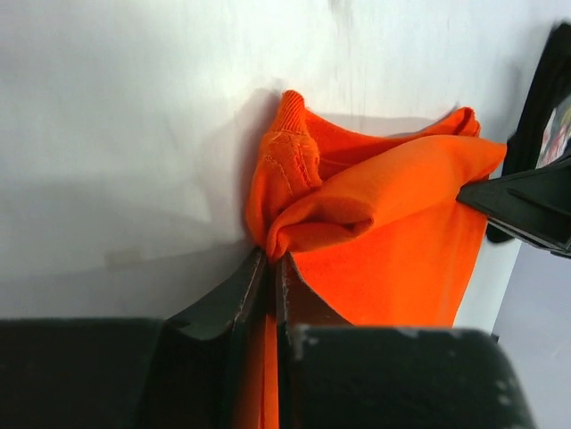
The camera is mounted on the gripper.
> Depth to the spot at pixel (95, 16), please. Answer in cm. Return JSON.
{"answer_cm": 8.5}
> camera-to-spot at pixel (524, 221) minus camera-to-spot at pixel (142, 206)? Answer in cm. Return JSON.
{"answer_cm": 15.5}
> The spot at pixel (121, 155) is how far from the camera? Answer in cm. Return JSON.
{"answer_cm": 10.0}
